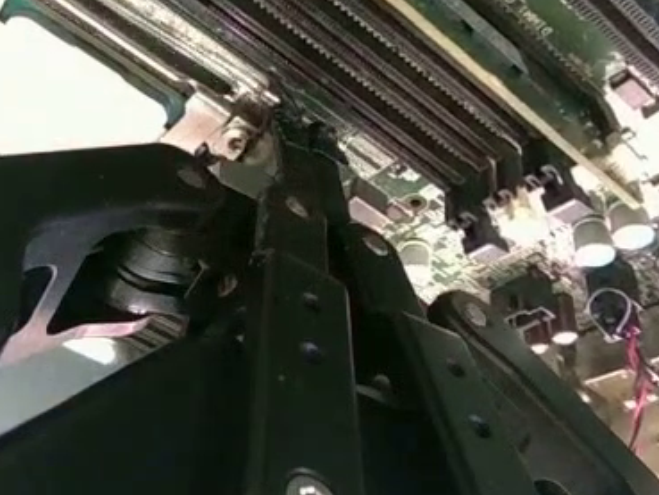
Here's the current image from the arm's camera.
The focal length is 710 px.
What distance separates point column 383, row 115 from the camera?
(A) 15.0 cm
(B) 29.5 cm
A
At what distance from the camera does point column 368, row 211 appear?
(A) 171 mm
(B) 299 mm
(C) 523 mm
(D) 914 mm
A
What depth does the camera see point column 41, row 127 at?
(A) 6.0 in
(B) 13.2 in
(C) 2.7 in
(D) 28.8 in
A
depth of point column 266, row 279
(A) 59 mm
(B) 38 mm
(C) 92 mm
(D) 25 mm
C
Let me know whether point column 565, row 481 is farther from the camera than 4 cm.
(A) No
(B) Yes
B
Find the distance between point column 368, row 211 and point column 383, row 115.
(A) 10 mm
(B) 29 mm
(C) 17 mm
B
